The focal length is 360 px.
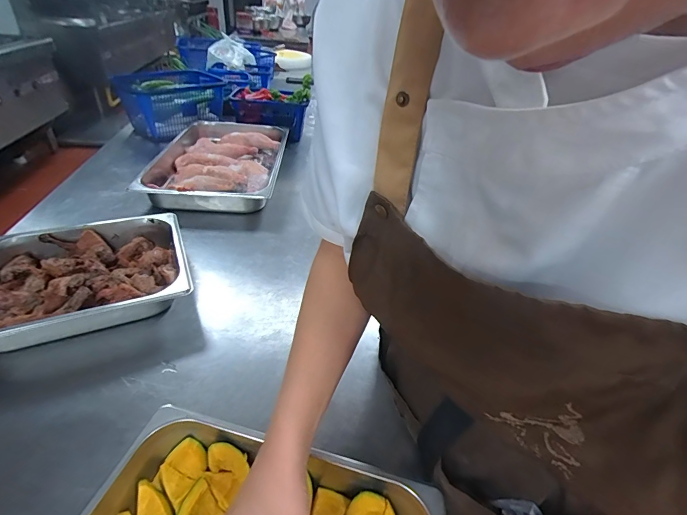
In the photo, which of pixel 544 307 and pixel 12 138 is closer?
pixel 544 307

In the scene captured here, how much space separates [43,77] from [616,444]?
8.134 feet

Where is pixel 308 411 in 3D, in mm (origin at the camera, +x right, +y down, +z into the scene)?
(-32, 138, 323)

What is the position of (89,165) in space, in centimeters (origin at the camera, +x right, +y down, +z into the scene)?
(-66.6, -24.0, 94.4)

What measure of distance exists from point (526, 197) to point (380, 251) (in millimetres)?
111

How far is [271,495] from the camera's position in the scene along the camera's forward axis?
284mm

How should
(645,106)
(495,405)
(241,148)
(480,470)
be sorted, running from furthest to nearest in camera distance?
(241,148)
(480,470)
(495,405)
(645,106)

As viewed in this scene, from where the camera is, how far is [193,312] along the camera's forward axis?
0.602m

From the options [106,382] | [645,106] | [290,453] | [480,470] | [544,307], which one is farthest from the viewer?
[106,382]

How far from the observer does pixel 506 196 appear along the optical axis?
0.194 m

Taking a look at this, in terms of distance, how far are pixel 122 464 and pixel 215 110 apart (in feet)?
3.672

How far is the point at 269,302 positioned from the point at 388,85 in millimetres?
471

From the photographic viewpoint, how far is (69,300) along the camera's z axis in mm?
545

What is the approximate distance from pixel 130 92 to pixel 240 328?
948 millimetres

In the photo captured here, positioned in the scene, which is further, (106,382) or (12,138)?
(12,138)

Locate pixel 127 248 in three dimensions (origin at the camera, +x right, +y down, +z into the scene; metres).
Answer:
(-0.405, -0.017, 0.677)

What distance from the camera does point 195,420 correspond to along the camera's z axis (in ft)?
1.319

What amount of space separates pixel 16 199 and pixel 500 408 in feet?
9.326

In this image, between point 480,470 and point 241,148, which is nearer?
point 480,470

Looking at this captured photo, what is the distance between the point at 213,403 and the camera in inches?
19.14

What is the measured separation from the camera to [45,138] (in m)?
2.194

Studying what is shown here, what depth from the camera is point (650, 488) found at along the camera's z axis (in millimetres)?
181

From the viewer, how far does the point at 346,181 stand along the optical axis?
272 millimetres
